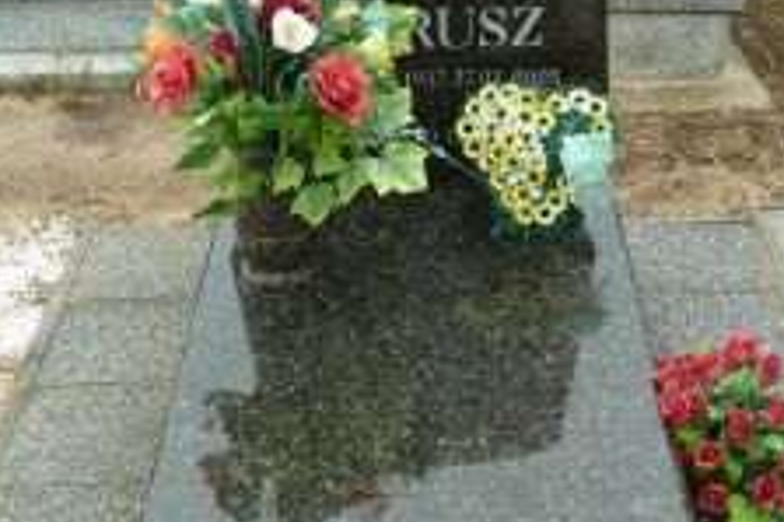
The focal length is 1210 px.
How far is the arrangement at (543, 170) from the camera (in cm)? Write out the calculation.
Edges: (456, 146), (614, 146)
Actual size ≈ 29.8 cm
Size in the image = 614 - 456 = 158 px
Depth = focal length × actual size / size in the image = 1210 × 29.8 / 158 = 228.2 cm
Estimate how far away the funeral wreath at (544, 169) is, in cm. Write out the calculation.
Edges: (458, 153), (614, 153)
Actual size ≈ 29.4 cm
Size in the image = 614 - 458 = 156 px
Depth = focal length × actual size / size in the image = 1210 × 29.4 / 156 = 228.0 cm
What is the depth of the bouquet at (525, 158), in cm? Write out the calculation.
Edges: (454, 139), (614, 139)
Actual size ≈ 30.0 cm
Size in the image = 614 - 454 = 160 px
Depth = focal length × actual size / size in the image = 1210 × 30.0 / 160 = 226.9 cm
